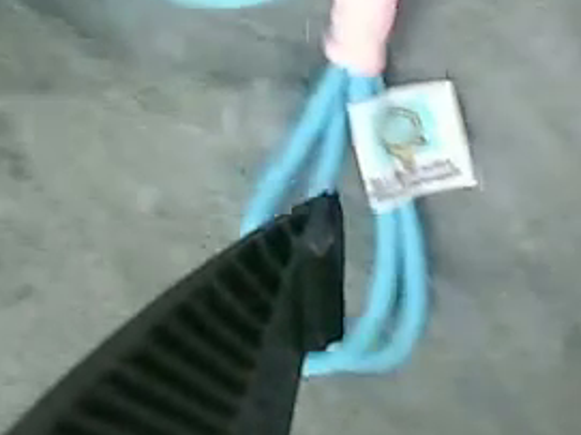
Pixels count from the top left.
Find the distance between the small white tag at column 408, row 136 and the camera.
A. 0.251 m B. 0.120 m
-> A
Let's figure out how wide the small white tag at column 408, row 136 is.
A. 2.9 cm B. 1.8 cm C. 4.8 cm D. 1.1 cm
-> A
